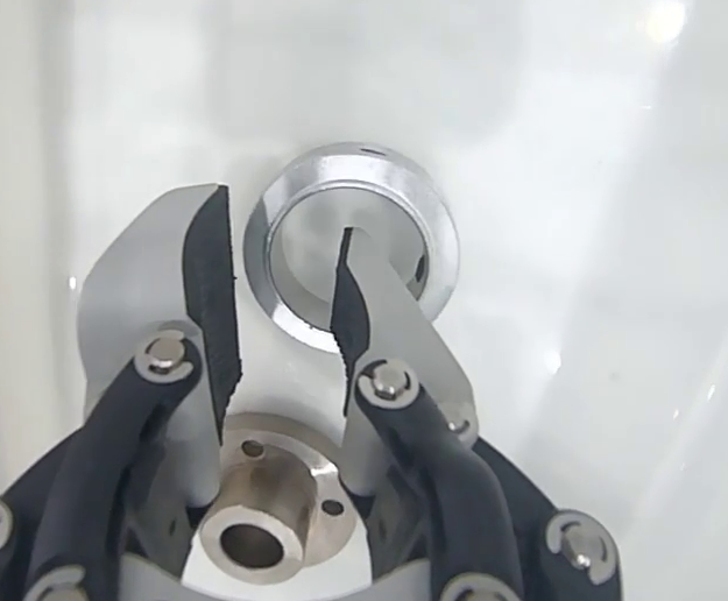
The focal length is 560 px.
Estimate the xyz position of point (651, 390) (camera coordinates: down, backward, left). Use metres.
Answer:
(0.023, -0.157, -0.073)

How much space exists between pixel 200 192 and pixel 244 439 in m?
0.080

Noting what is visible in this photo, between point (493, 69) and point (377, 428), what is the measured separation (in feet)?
0.271

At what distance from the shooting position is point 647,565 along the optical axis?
0.184 metres

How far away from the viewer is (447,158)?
13.1 cm

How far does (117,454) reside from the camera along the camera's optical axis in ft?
0.244

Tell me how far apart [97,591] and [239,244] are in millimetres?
94

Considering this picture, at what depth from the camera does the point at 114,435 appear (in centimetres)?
7.6

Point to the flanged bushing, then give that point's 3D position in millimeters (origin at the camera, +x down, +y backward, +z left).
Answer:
(251,536), at (66, -159, 32)

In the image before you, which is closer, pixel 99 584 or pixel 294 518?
pixel 99 584

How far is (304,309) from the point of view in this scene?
0.138 m

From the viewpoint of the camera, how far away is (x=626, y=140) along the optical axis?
0.129 meters

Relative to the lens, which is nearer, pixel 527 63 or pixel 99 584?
pixel 99 584

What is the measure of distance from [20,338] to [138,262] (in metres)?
0.091

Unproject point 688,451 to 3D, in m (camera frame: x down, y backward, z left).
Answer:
(0.040, -0.165, -0.086)

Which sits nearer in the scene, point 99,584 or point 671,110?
point 99,584

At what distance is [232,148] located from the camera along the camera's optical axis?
0.431 feet

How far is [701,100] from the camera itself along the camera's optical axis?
12.5 centimetres
